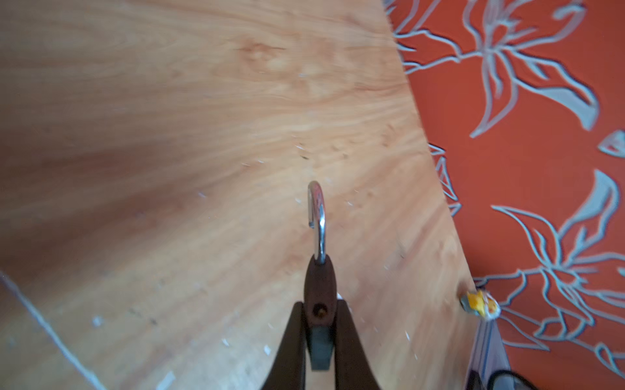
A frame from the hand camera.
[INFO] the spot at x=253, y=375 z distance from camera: 16.5 centimeters
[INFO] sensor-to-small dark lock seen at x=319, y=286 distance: 8.6 centimeters
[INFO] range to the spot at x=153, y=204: 14.3 centimeters
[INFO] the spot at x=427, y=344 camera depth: 33.5 centimeters
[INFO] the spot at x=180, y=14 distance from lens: 17.6 centimeters
